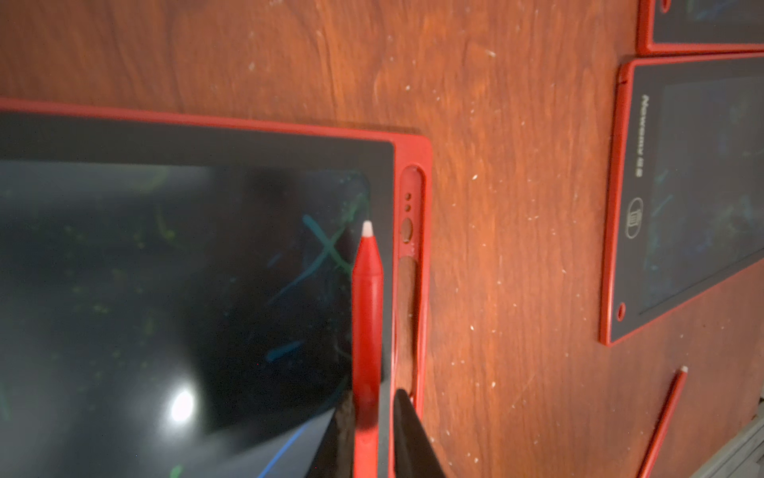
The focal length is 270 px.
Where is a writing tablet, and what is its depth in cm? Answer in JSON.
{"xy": [685, 200], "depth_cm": 16.2}
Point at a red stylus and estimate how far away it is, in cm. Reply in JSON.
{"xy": [367, 269], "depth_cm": 7.5}
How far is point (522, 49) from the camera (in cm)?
10.5
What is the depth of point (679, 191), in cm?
15.8
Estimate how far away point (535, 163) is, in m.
0.117
